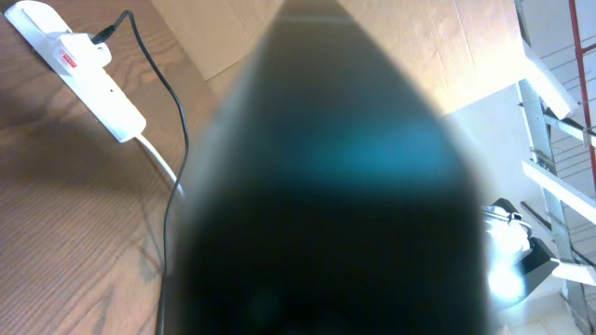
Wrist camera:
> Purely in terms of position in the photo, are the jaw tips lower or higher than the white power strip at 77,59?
lower
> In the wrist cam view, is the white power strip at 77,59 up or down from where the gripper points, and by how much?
up 0.028 meters
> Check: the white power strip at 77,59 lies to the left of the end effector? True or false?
true
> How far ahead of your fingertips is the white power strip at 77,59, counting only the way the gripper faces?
0.341 meters
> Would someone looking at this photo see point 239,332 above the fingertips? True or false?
false
